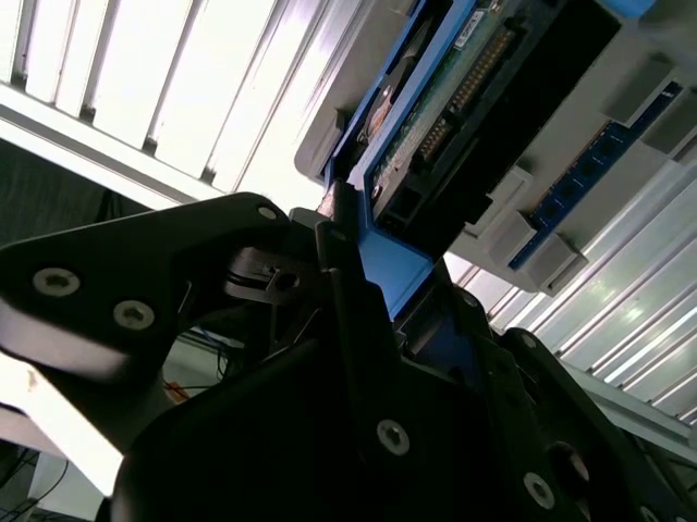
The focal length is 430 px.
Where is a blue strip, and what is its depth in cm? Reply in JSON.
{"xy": [603, 152], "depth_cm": 25.2}
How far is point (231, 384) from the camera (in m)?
0.07
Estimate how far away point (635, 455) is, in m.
0.09
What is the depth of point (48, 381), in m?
0.06
